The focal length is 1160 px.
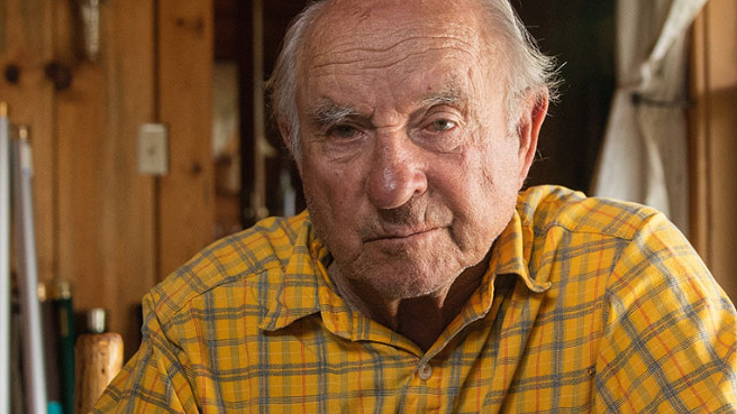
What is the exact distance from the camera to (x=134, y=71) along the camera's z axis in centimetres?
272

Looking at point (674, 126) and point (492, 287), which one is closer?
point (492, 287)

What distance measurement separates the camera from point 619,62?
2323 millimetres

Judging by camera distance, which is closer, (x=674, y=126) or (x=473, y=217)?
(x=473, y=217)

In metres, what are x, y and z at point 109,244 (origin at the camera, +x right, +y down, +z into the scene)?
(-0.61, 0.09, 2.70)

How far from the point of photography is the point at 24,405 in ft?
7.99

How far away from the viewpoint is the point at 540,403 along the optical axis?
3.95 feet

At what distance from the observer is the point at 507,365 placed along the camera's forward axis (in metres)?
1.21

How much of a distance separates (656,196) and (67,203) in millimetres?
1327

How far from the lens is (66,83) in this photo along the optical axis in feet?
8.79

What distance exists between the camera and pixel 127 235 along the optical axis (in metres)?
2.71

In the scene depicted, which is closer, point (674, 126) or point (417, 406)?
point (417, 406)

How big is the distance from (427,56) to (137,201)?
1656 mm

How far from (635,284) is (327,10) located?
43cm

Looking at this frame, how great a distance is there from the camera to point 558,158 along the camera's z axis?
2.51 meters

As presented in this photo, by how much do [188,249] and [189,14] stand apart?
0.56m

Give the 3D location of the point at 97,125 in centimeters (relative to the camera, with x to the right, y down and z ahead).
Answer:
(-64, -19, 270)

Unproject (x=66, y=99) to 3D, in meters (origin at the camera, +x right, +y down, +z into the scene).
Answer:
(-0.71, -0.25, 2.69)

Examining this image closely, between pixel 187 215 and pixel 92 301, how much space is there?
30cm

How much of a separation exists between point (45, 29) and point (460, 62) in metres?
1.73

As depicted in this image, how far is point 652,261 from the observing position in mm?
1200
